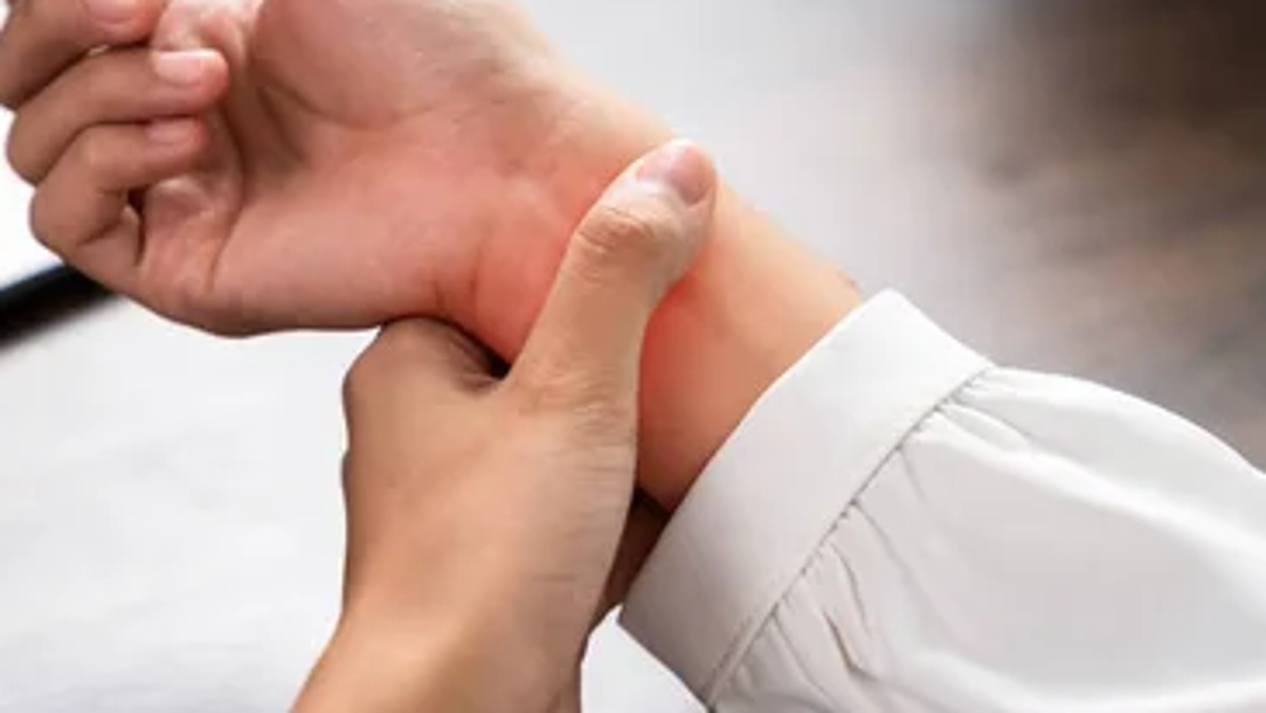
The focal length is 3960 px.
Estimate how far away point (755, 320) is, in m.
0.84
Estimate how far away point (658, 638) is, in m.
0.80
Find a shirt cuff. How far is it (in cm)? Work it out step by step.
Pixel: (786, 486)
Opposite edges: (655, 655), (925, 316)
Span in the image = √((925 - 655)² + (655 - 316)²) = 433 px
Actual span ≈ 8.8 cm
Distance = focal length × actual span / span in the image = 3960 × 8.8 / 433 = 80.5 cm
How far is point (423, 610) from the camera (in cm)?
77.2
